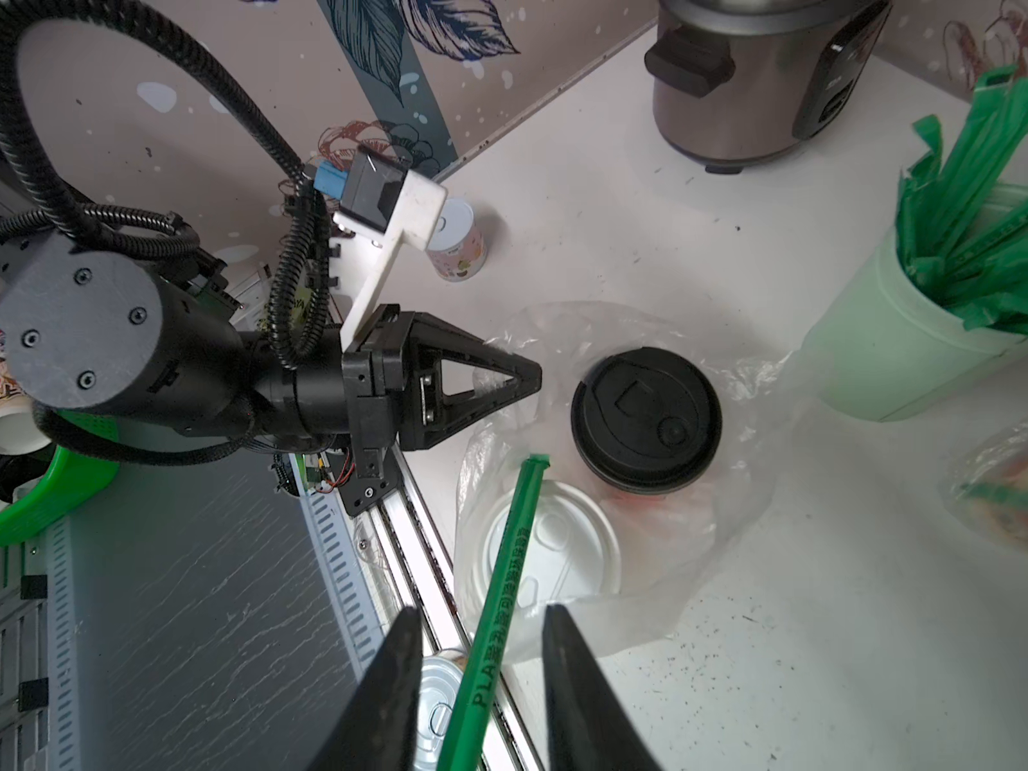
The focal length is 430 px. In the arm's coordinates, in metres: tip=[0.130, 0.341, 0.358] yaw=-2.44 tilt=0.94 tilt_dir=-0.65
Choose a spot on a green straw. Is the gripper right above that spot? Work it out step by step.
Green straw: pixel (473, 702)
Going straight down, the gripper lands at: (591, 608)
Offset right in the picture ~ -0.019 m
Offset up in the picture ~ -0.023 m
Picture right, in the arm's axes = (cos(yaw), sin(yaw)) = (cos(-2.44), sin(-2.44)) = (-0.764, -0.645)
Picture up, in the arm's axes = (-sin(yaw), cos(yaw)) = (0.645, -0.764)
Move = offset right * picture right + offset up * picture up = -0.019 * (-0.764, -0.645) + (-0.023) * (0.645, -0.764) = (0.000, 0.030) m
New position = tip + move = (0.130, 0.341) + (0.000, 0.030) = (0.130, 0.371) m
Length of the move = sqrt(0.000**2 + 0.030**2) = 0.030 m
Lined up (within 0.02 m)? 0.030 >= 0.02, so no
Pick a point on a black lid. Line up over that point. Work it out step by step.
Black lid: pixel (645, 410)
Going straight down, the gripper lands at: (591, 608)
Offset right in the picture ~ 0.054 m
Offset up in the picture ~ 0.102 m
Picture right, in the arm's axes = (cos(yaw), sin(yaw)) = (cos(-2.44), sin(-2.44)) = (-0.764, -0.645)
Picture up, in the arm's axes = (-sin(yaw), cos(yaw)) = (0.645, -0.764)
Move = offset right * picture right + offset up * picture up = 0.054 * (-0.764, -0.645) + 0.102 * (0.645, -0.764) = (0.025, -0.113) m
New position = tip + move = (0.130, 0.341) + (0.025, -0.113) = (0.155, 0.228) m
Length of the move = sqrt(0.025**2 + (-0.113)**2) = 0.116 m
Lined up already (within 0.02 m)? 0.116 >= 0.02, so no
